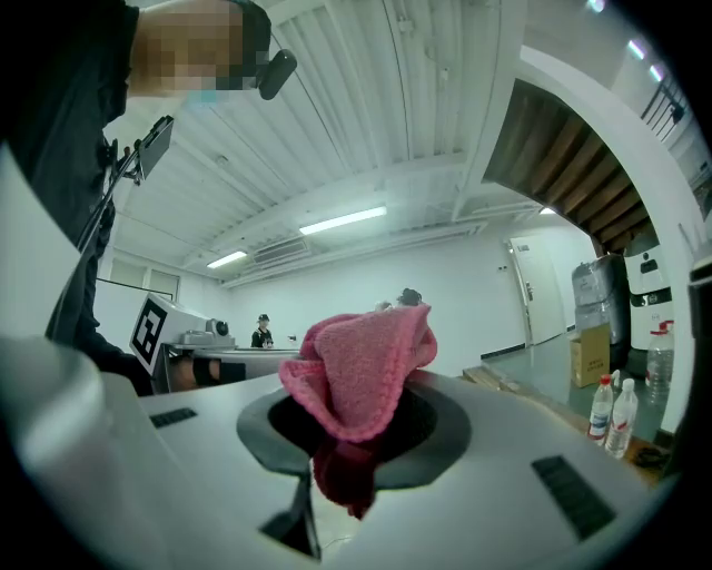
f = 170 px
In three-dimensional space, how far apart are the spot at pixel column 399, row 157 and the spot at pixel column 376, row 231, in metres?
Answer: It's about 1.59 m.
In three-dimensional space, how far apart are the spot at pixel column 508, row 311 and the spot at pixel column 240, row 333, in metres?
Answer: It's about 6.15 m.
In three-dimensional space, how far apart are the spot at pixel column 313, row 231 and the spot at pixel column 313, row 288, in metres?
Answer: It's about 1.56 m.
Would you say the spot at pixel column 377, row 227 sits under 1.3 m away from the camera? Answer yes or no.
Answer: no
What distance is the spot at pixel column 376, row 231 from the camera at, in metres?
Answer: That's 3.16 m.
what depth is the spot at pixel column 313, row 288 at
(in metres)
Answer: Estimated at 3.57 m.
